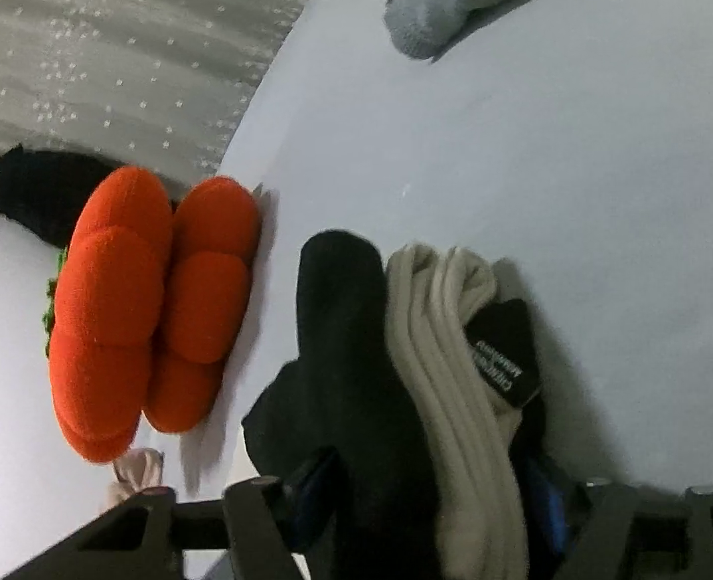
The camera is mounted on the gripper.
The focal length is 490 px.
Q1. distance from camera to the small pinkish cloth at (135,470)? Answer in a sentence.
A1. The estimated depth of the small pinkish cloth at (135,470) from the camera is 86 centimeters.

Q2. What distance separates the orange pumpkin plush at (144,312) from the small pinkish cloth at (135,470)? Reply in plain English.
A2. Straight-line distance, the orange pumpkin plush at (144,312) to the small pinkish cloth at (135,470): 54 centimeters.

Q3. From the viewpoint of this shot, is the orange pumpkin plush at (144,312) under 30 centimeters away? True or false?
A3. false

